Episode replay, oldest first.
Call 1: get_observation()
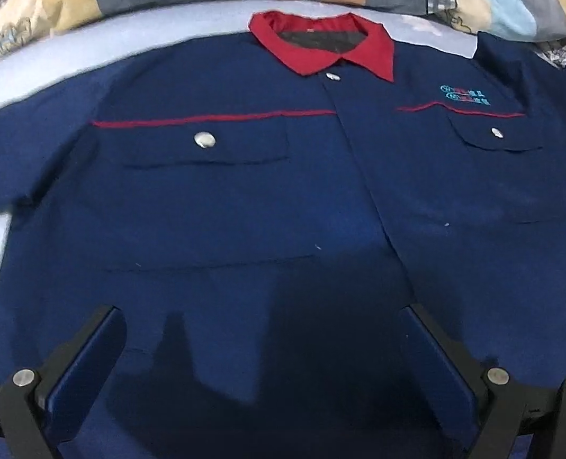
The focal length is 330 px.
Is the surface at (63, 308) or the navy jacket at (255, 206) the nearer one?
the surface at (63, 308)
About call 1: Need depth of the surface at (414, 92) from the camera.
10.8 inches
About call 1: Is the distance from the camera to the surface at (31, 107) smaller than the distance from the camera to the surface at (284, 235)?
no
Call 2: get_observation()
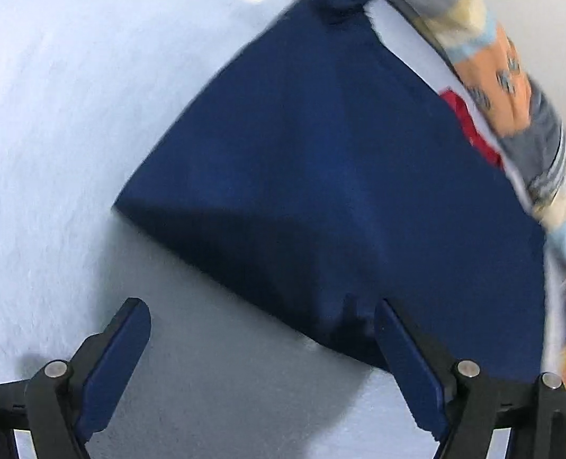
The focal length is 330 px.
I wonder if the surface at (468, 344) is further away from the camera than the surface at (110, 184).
yes
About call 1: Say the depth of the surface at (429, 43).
16.0 inches
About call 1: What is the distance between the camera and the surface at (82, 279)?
5.8 inches
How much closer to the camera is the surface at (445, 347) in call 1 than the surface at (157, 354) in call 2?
1.5 inches
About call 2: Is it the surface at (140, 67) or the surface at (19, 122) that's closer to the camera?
the surface at (19, 122)
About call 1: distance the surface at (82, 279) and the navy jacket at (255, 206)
4.2 inches
